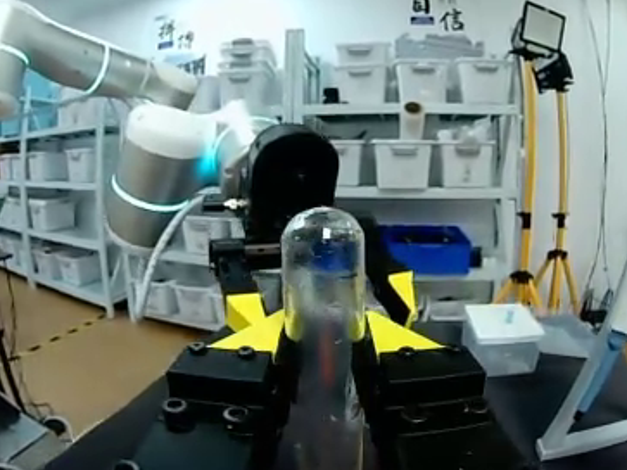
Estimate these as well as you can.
Prompt: Tell me whether point (x=353, y=104) is closer to the camera than point (x=278, y=137).
Response: no

Prompt: Is point (x=565, y=431) less than 0.1 m from the camera?
Response: no

Prompt: How far is point (x=278, y=137) located from point (x=565, y=431)? (in metres)
Response: About 0.38 m apart.

Prompt: Depth estimate for point (x=581, y=28), please. (in metres)
Response: 1.72 m.

Prompt: How far away does point (x=506, y=83) sit from the point where this was shot? (in metres)
Response: Looks like 1.52 m.

Prompt: Identify the one closer to the camera: point (x=356, y=11) or point (x=588, y=429).
Response: Point (x=588, y=429), by the look of it.

